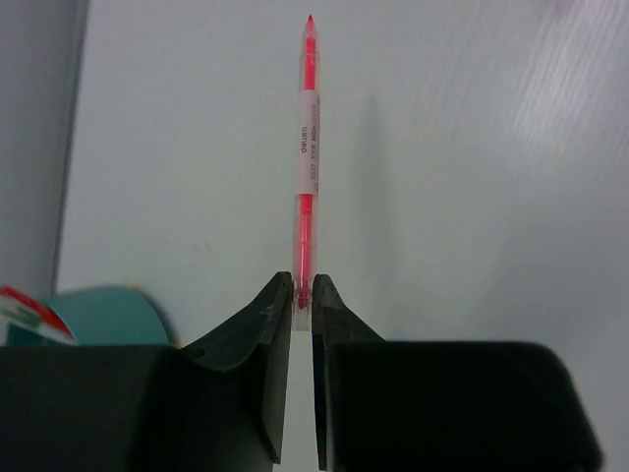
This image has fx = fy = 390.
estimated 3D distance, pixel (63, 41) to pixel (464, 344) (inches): 22.6
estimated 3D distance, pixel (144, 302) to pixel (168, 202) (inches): 3.9
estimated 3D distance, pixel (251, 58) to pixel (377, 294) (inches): 8.3
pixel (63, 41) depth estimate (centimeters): 45.0
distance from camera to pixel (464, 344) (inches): 1.4
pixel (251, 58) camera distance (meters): 0.306
